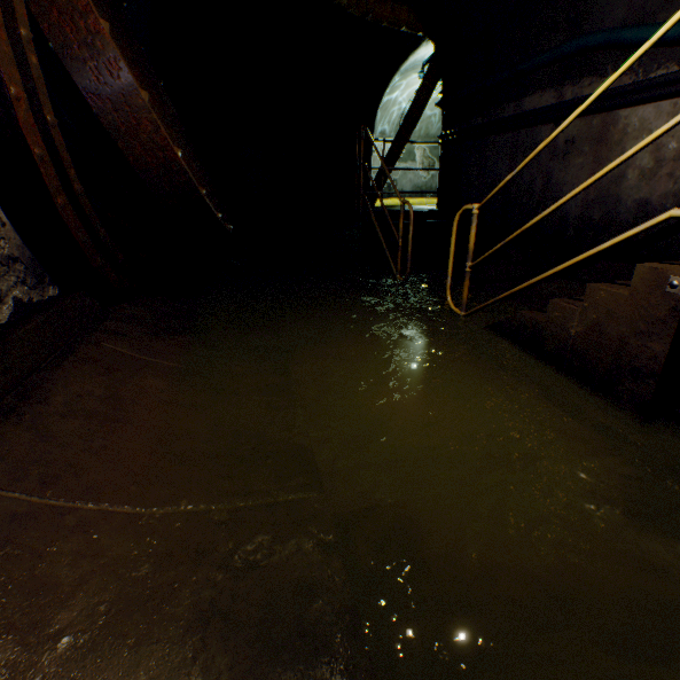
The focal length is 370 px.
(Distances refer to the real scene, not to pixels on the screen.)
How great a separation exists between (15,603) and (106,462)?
588 millimetres

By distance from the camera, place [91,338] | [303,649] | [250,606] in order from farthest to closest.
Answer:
[91,338]
[250,606]
[303,649]

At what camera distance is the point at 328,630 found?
44.5 inches

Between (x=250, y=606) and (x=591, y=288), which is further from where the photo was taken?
(x=591, y=288)

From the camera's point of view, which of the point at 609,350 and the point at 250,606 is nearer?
the point at 250,606

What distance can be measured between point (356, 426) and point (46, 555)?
59.8 inches

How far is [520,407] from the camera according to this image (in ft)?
8.10

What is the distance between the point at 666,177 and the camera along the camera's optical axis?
2971mm

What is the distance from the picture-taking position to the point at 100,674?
0.96 m

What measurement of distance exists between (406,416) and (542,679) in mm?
1349

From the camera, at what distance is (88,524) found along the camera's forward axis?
4.26 ft

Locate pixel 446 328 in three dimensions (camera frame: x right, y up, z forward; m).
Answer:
(1.07, 0.12, 3.71)

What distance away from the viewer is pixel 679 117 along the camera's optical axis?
64.0 inches

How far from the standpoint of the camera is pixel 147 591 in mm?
1168

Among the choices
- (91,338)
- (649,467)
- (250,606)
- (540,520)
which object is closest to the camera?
(250,606)

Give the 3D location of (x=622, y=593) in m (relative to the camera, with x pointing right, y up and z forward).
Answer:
(1.01, -0.91, 1.37)

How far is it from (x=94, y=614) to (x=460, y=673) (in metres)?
1.10

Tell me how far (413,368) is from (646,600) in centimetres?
184

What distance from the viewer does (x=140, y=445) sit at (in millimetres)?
1728

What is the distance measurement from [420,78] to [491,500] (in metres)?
14.4

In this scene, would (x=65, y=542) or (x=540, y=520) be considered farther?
(x=540, y=520)

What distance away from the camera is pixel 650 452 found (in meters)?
1.90

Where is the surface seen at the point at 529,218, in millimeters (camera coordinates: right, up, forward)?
(2285, 1477, 4430)
